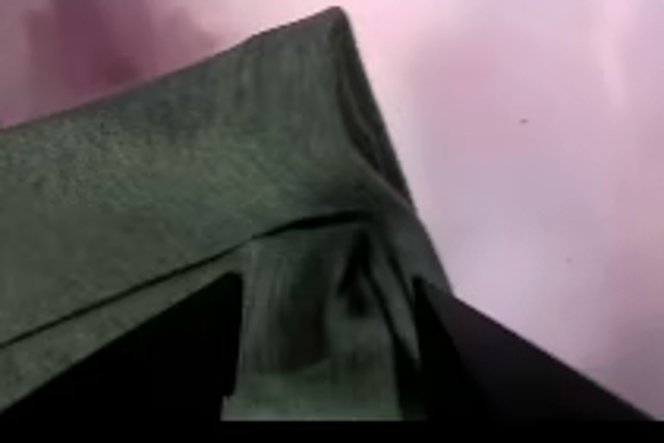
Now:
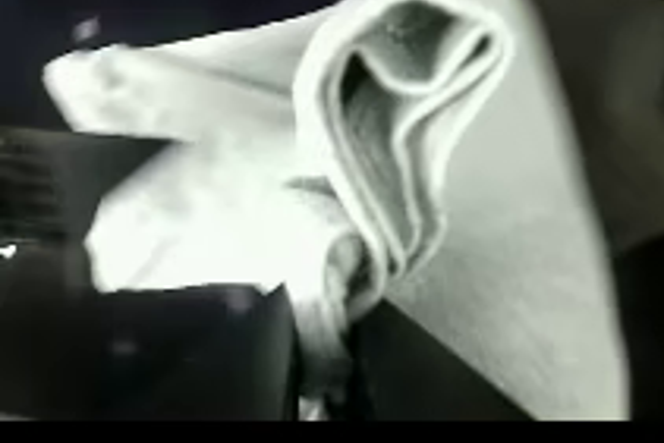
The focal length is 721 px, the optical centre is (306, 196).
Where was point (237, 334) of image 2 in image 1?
on the gripper
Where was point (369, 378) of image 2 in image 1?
on the gripper
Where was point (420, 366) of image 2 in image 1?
on the gripper
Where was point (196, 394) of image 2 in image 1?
on the gripper
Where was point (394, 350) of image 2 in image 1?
on the gripper
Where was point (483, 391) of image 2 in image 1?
on the gripper
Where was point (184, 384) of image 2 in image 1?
on the gripper
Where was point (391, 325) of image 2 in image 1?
on the gripper
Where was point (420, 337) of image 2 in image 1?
on the gripper
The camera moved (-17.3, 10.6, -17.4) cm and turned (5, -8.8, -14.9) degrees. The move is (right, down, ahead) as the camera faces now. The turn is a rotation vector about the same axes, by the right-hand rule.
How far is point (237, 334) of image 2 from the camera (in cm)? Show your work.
Same point in image 1: it moves with the camera, so can't triangulate
Estimated depth ≈ 12.7 cm
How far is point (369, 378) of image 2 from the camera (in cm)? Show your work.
Same point in image 1: it moves with the camera, so can't triangulate
Estimated depth ≈ 11.5 cm
